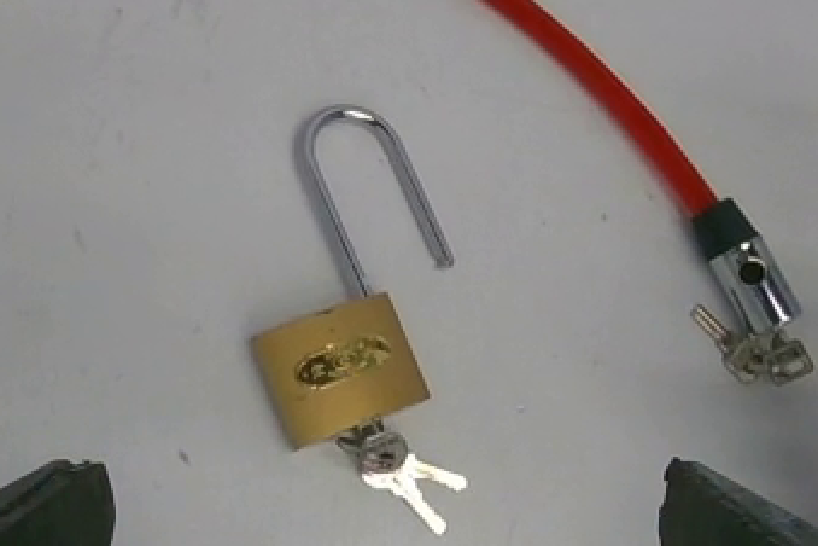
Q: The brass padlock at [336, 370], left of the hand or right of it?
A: left
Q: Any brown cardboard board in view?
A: no
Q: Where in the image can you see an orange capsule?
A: no orange capsule in view
